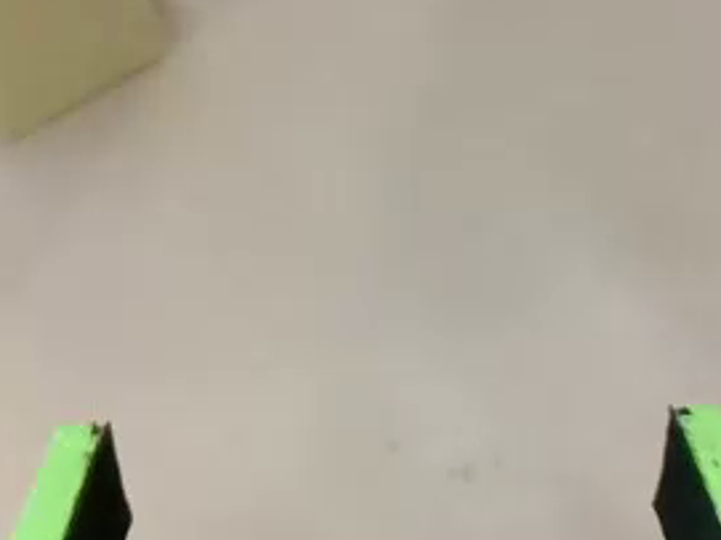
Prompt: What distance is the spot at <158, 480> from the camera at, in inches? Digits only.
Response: 13.0

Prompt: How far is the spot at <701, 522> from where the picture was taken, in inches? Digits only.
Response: 4.7

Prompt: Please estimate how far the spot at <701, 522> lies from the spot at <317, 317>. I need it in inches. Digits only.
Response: 9.2

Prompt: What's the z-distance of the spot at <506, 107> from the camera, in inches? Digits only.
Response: 14.2

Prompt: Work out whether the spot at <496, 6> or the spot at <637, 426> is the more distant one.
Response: spot at <496, 6>

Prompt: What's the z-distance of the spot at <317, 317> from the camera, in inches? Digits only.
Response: 13.5

